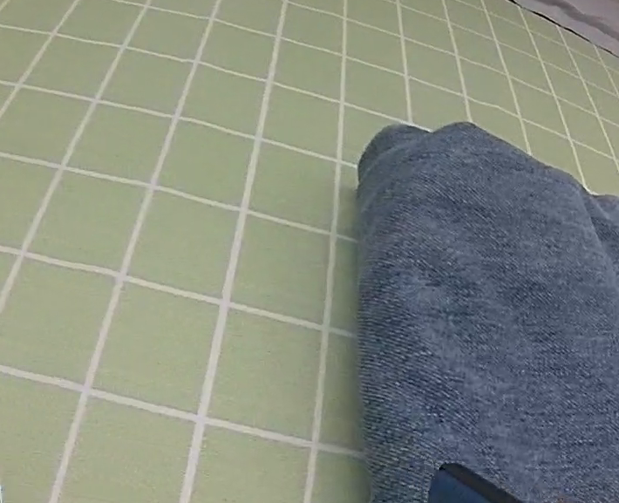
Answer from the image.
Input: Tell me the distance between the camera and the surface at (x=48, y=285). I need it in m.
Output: 0.221 m.
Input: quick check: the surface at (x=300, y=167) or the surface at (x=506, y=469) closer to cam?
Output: The surface at (x=506, y=469).
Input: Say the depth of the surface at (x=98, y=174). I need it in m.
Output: 0.261 m.
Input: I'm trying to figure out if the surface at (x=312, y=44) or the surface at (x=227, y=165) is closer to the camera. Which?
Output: The surface at (x=227, y=165).
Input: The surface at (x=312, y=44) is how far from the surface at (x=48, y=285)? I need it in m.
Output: 0.222 m.
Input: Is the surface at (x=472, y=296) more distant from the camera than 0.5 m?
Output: No.
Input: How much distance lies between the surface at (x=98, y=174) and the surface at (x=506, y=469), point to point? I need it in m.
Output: 0.192 m.
